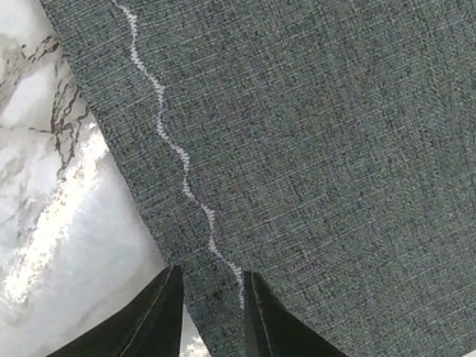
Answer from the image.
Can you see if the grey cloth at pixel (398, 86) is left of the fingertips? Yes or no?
no
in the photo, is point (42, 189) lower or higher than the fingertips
higher
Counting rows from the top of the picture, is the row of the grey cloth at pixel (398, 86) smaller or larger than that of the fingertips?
smaller
